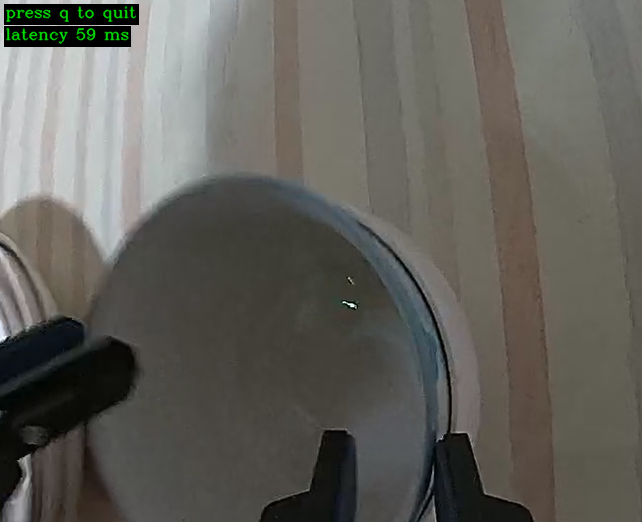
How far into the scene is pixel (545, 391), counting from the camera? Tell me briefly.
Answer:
I'd estimate 17.7 centimeters.
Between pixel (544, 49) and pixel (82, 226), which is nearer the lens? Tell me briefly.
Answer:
Pixel (544, 49), by the look of it.
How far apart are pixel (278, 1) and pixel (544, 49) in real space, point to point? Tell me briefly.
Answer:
roughly 12.1 centimeters
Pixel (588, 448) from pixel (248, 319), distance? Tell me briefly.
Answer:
Estimated: 11.0 centimeters.
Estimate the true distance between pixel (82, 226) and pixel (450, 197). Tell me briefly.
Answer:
Around 20.2 centimeters, point to point.
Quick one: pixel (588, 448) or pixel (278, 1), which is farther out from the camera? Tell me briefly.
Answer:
Pixel (278, 1), it's more distant.
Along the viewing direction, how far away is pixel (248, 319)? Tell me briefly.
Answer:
17.1 centimeters, roughly.
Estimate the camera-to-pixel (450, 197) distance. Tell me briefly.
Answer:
Maybe 20.1 centimeters.
